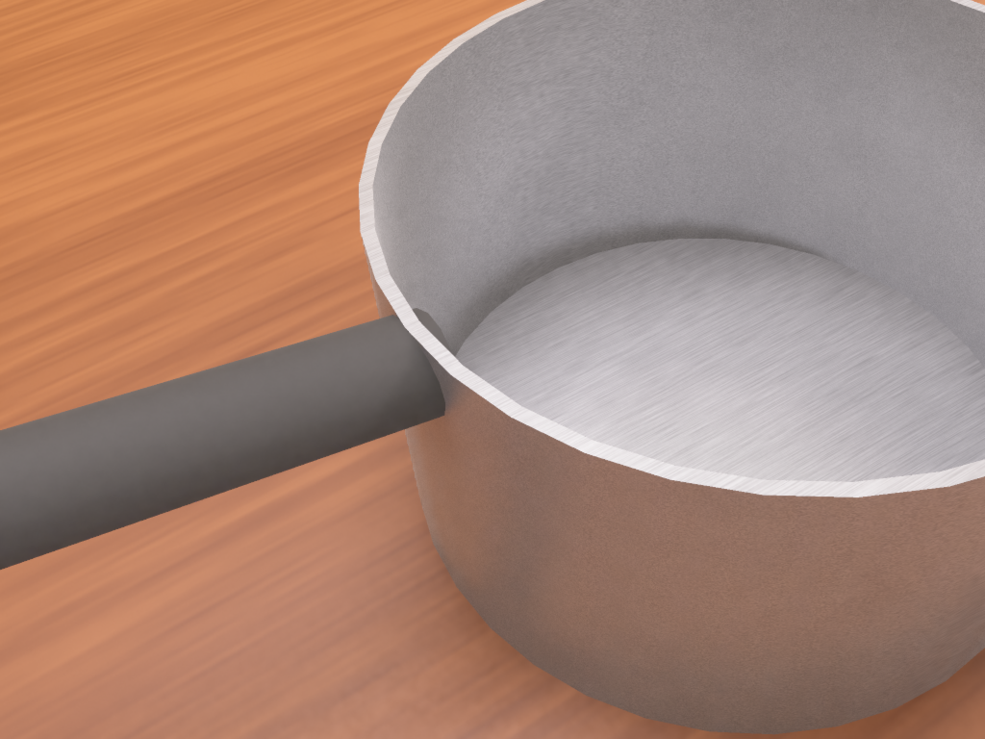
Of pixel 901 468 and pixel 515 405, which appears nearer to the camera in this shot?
pixel 515 405

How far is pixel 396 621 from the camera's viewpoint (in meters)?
0.27

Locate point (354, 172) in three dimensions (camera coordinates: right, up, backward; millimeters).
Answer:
(-49, 69, -393)

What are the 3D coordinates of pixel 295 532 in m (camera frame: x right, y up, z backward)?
(-0.052, -0.043, -0.293)

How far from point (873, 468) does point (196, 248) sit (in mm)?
223

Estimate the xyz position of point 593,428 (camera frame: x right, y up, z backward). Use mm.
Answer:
(27, -16, -305)

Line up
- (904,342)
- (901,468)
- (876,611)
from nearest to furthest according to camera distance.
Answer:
(876,611), (901,468), (904,342)

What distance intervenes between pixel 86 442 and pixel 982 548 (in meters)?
0.16

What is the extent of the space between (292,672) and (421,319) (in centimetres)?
10.5

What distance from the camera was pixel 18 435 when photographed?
179 mm

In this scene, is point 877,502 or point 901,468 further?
point 901,468

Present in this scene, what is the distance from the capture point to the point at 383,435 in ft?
0.68

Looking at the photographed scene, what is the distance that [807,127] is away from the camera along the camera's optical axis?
0.32 m

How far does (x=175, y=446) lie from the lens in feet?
0.61

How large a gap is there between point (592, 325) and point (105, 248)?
16.6 centimetres

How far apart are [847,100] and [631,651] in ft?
0.55

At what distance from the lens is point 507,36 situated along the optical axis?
282 millimetres

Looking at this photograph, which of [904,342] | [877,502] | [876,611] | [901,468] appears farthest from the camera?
[904,342]

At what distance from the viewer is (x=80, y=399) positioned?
328mm

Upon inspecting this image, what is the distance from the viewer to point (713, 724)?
0.813 ft

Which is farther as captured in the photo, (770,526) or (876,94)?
(876,94)

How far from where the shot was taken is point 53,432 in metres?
0.18

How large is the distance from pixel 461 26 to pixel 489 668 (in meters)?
0.28
